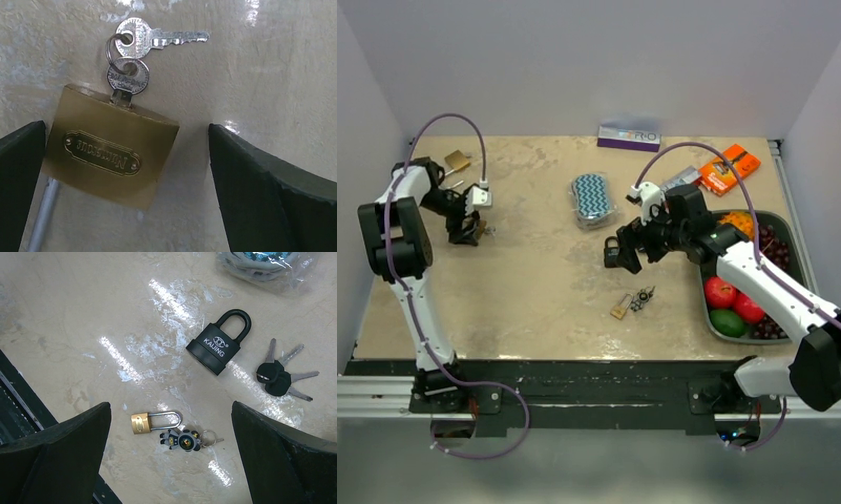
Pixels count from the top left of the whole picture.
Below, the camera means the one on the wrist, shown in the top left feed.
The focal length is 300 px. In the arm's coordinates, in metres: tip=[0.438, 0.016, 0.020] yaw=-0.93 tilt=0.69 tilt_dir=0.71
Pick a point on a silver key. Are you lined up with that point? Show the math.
Silver key: at (129, 76)
Spot straight below the gripper: (127, 131)
Offset right in the picture ≈ 0.001 m
Offset up in the picture ≈ 0.027 m
Picture right, in the arm's axes = (cos(yaw), sin(yaw)) = (cos(-0.93), sin(-0.93)) = (0.598, -0.802)
Picture up, in the arm's axes = (-sin(yaw), cos(yaw)) = (0.802, 0.598)
Move = offset right × picture right + offset up × picture up = 0.001 × (0.598, -0.802) + 0.027 × (0.802, 0.598) = (0.022, 0.015) m
Target = tip + move = (0.438, 0.016) + (0.022, 0.015) = (0.460, 0.031) m
Length of the move = √(0.022² + 0.015²) = 0.027 m
Lined up (within 0.02 m)? 0.027 ≥ 0.02, so no
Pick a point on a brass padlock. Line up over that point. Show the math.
Brass padlock: at (110, 154)
Spot straight below the gripper: (127, 131)
Offset right in the picture ≈ -0.007 m
Offset up in the picture ≈ -0.007 m
Picture right, in the arm's axes = (cos(yaw), sin(yaw)) = (cos(-0.93), sin(-0.93)) = (0.598, -0.802)
Picture up, in the arm's axes = (-sin(yaw), cos(yaw)) = (0.802, 0.598)
Move = offset right × picture right + offset up × picture up = -0.007 × (0.598, -0.802) + (-0.007) × (0.802, 0.598) = (-0.010, 0.001) m
Target = tip + move = (0.438, 0.016) + (-0.010, 0.001) = (0.428, 0.017) m
Length of the move = √((-0.010)² + 0.001²) = 0.010 m
Lined up already (within 0.02 m)? 0.010 < 0.02, so yes
